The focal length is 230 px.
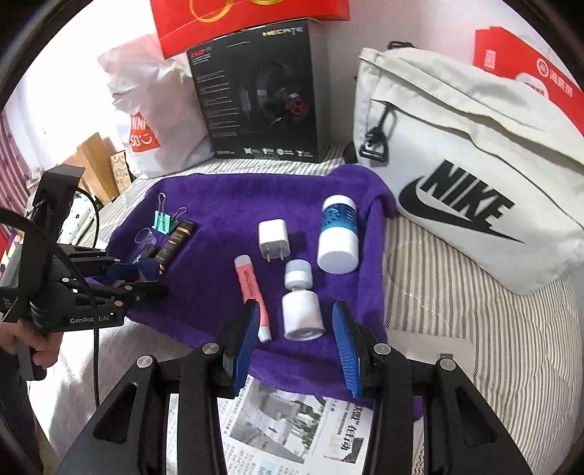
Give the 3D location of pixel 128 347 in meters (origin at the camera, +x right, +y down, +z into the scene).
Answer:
(-0.180, 0.106, 0.173)

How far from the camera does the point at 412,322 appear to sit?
0.557ft

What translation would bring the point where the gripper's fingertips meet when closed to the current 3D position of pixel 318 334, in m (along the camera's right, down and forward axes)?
(0.015, 0.028, 0.031)

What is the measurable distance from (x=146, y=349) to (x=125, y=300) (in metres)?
0.07

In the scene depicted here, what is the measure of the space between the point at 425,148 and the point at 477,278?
0.488ft

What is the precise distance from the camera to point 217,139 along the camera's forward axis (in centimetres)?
36.6

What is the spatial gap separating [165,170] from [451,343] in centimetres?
51.7

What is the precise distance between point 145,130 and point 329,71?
32.6 centimetres

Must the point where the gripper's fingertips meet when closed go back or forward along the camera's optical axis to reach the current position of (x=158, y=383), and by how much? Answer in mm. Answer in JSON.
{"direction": "back", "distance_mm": 72}

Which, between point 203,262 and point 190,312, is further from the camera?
point 203,262

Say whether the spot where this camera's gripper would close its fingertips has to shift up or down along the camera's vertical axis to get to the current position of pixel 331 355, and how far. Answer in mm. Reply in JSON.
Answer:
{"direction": "down", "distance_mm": 46}

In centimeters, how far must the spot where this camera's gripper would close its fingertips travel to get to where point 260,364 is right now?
4.5

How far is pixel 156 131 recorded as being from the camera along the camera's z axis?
0.29 m

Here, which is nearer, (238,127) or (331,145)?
(238,127)

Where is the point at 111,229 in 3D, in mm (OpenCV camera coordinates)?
(-348, -36, 316)

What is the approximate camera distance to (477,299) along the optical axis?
0.558 feet

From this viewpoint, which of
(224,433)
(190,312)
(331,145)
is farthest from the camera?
(331,145)

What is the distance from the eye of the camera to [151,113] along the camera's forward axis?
261 millimetres

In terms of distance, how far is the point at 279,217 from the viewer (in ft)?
0.86

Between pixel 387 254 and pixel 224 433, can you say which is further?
pixel 387 254

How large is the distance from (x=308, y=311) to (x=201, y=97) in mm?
380

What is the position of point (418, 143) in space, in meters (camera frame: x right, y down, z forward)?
(0.119, -0.102, 0.179)

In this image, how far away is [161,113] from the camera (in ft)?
0.91

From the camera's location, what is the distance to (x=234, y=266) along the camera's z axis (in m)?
0.22

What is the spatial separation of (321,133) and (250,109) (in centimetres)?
12.2

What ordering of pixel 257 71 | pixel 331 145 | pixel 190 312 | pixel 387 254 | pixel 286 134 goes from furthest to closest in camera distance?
1. pixel 331 145
2. pixel 286 134
3. pixel 257 71
4. pixel 387 254
5. pixel 190 312

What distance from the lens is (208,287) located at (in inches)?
8.28
